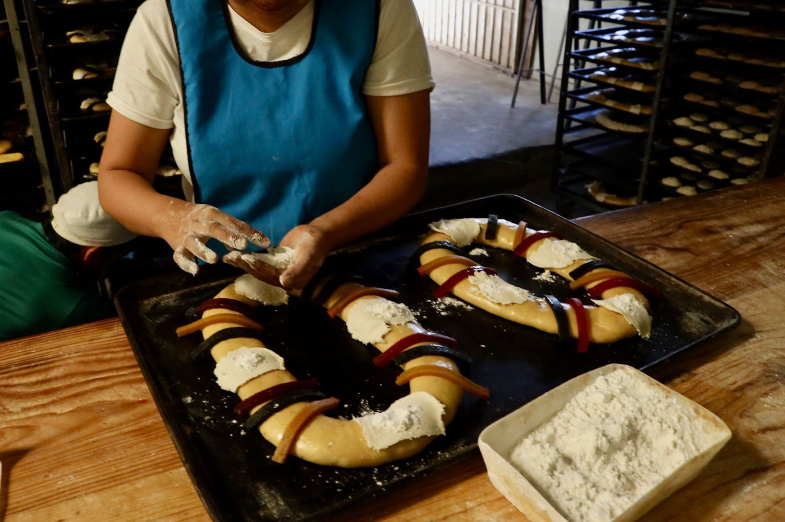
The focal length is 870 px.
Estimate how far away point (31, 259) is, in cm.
127.1
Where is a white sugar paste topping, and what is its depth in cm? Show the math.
Pixel: (403, 421)
Opposite edges: (363, 433), (443, 408)
Size in the image = sqrt((443 - 363)**2 + (433 - 408)**2) = 84 px
Real size ~ 8.4 cm
Depth = focal length * real size / size in the image = 870 * 8.4 / 84 = 87.0 cm
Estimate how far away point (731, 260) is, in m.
1.229
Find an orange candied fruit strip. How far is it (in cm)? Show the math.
Pixel: (443, 375)
Opposite edges: (402, 372), (487, 388)
Size in the image = sqrt((487 - 402)**2 + (388 - 372)**2) = 86 px
Real size ~ 9.2 cm
Depth = focal length * real size / size in the image = 870 * 9.2 / 86 = 93.1 cm
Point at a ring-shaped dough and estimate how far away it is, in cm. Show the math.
Pixel: (329, 428)
Opposite edges: (214, 358), (447, 424)
Size in the image = sqrt((447 - 214)**2 + (424 - 358)**2) = 242 px
Real size ~ 23.9 cm
Depth = focal length * real size / size in the image = 870 * 23.9 / 242 = 85.9 cm
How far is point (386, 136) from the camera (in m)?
1.226
